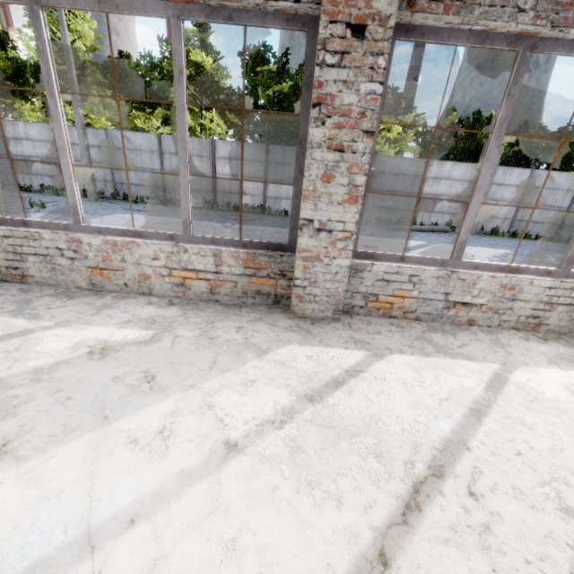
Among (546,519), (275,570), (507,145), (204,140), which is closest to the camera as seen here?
(275,570)

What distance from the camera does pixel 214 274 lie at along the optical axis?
11.3 feet

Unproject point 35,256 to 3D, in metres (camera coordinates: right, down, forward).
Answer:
(-3.02, -0.37, 3.45)

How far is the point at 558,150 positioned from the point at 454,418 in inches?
936

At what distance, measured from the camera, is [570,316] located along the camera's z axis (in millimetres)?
3498

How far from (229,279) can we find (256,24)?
2.49m

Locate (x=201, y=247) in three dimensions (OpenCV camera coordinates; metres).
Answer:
(-0.99, -0.45, 3.33)

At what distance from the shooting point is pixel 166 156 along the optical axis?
648 inches

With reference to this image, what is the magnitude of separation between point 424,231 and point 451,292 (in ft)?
46.1

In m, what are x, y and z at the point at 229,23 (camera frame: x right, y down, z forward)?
(-0.53, -2.42, 2.64)

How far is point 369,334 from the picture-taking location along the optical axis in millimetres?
3205

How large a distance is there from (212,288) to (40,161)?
20.5 meters

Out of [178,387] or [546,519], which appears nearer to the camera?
[546,519]

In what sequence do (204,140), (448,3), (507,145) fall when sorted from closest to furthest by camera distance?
(448,3) < (204,140) < (507,145)

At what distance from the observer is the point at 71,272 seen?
3.51 meters

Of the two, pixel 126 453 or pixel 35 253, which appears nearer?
pixel 126 453

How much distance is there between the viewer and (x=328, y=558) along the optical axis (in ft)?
4.41

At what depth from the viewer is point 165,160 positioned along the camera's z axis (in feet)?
54.3

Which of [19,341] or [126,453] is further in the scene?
[19,341]

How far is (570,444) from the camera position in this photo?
2.07 m

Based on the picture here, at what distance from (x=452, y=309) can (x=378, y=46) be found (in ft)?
9.35

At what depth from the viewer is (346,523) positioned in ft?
4.87

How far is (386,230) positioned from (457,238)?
13001 mm
